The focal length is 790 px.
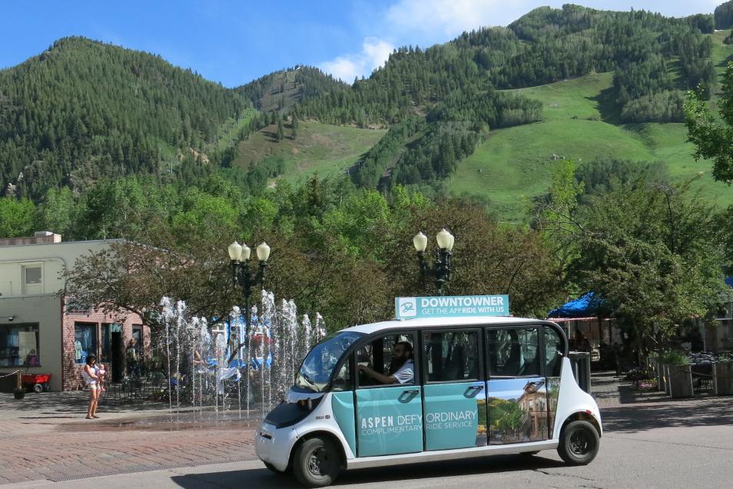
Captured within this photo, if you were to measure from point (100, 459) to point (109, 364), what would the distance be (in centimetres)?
2650

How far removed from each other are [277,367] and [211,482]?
15865 millimetres

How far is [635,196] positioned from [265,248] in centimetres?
1308

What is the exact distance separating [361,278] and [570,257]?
14.2m

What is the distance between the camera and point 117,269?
2742 cm

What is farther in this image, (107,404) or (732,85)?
(107,404)

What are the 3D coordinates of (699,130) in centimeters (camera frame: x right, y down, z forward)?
(807, -276, 1922)

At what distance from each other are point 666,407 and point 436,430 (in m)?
11.0

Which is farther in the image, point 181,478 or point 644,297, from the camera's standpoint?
point 644,297

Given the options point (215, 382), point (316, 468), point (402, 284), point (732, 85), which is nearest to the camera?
point (316, 468)

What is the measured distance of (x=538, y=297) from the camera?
2816 cm

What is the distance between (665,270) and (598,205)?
15.0ft

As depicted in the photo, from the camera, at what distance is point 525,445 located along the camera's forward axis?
33.1ft

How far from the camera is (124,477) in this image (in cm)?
1052

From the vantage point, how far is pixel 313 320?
3272 centimetres

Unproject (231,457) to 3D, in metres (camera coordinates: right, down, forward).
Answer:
(-2.09, 3.30, 12.29)

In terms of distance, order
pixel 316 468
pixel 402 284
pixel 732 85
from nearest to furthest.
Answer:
1. pixel 316 468
2. pixel 732 85
3. pixel 402 284

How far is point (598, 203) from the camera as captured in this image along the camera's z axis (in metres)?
27.6

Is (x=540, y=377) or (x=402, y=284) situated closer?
(x=540, y=377)

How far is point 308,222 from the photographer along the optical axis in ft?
254

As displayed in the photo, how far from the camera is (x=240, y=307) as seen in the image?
2828 centimetres

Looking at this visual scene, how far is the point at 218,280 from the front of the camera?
2709 cm

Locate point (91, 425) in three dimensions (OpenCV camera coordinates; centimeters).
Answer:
(-656, 431, 1889)
